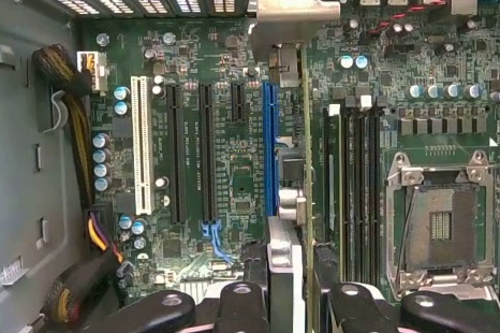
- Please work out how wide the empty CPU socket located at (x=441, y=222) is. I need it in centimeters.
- 7.7 cm.
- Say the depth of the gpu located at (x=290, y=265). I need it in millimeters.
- 134 mm.
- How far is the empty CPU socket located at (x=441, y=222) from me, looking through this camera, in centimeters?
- 28.7 cm.
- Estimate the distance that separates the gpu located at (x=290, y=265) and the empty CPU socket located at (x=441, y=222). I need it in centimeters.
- 19.1 cm.
